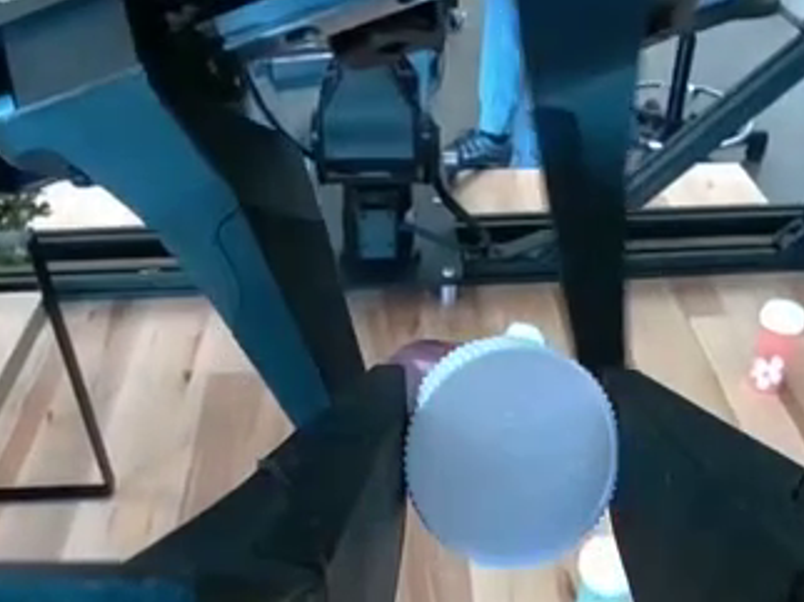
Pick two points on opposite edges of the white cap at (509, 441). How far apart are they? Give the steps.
Actual size ~ 2.7 cm
Endpoints: (498, 335), (523, 568)
Size in the image = sqrt((523 - 498)**2 + (568 - 335)**2) = 234 px
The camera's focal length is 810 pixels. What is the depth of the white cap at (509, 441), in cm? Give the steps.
Depth = focal length * actual size / size in the image = 810 * 2.7 / 234 = 9.3 cm
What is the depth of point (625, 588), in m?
0.365
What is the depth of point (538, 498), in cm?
9.5
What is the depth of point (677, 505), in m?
0.082
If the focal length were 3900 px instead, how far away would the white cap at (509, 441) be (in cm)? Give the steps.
Depth = focal length * actual size / size in the image = 3900 * 2.7 / 234 = 45.0 cm
